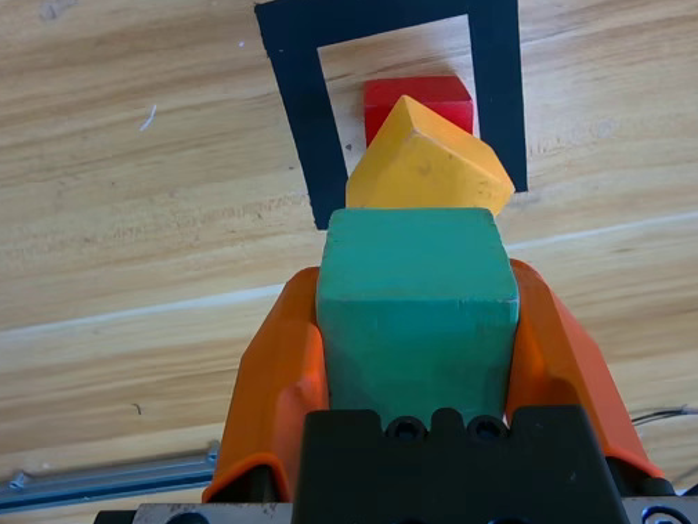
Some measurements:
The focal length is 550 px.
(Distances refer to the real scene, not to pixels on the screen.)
The spot at pixel (43, 4) to the spot at pixel (134, 523), how far?
Answer: 217 millimeters or so.
Camera-to-spot at pixel (349, 249) range?
Answer: Roughly 122 millimeters.
What depth does the camera see the spot at pixel (72, 324) at?
Answer: Somewhere near 302 millimeters.
